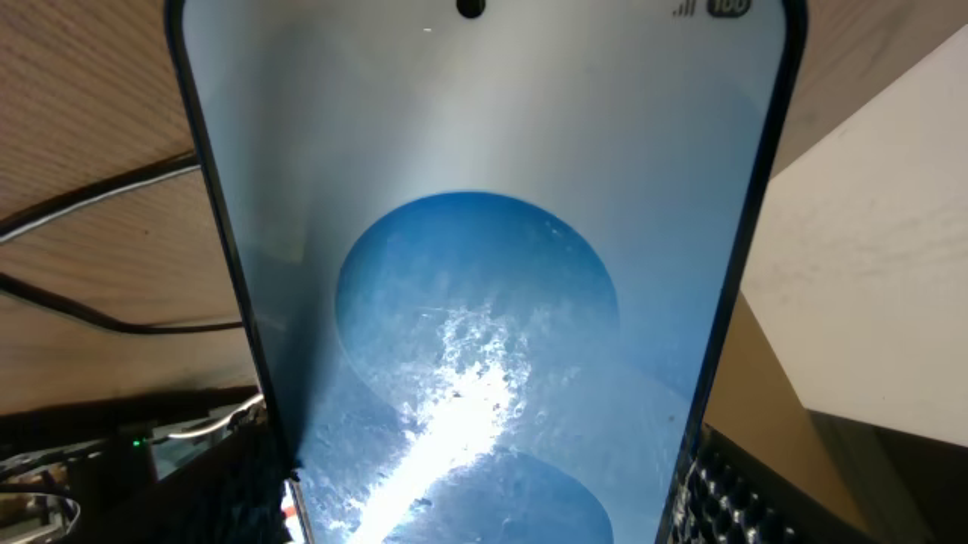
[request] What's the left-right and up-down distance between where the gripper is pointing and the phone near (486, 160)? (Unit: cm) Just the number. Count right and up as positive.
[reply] [+0.1, +5.6]
